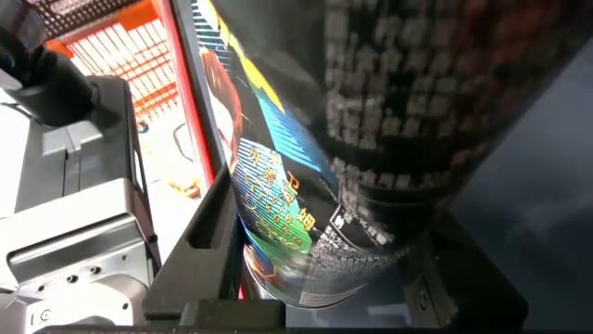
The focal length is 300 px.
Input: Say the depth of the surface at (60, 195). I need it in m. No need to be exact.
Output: 0.36 meters or so.
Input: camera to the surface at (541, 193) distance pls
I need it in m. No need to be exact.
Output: Depth: 0.18 meters.
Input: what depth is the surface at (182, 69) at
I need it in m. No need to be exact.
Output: I'd say 0.28 meters.
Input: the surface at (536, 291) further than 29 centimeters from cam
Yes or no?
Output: no
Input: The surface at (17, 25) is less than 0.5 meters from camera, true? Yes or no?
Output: yes
